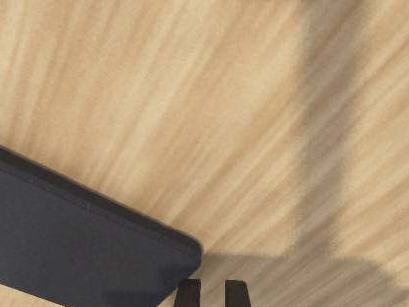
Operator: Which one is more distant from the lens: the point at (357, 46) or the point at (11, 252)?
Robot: point at (11, 252)
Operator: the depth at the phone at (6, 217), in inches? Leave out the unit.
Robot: 5.0
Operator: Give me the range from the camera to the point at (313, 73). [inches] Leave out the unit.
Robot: 3.9
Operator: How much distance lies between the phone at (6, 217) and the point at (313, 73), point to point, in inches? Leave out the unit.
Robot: 4.4
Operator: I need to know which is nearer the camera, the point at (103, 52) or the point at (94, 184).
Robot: point at (103, 52)
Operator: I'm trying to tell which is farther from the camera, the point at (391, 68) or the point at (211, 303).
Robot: point at (211, 303)
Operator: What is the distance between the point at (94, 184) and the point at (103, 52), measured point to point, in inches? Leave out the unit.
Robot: 1.9
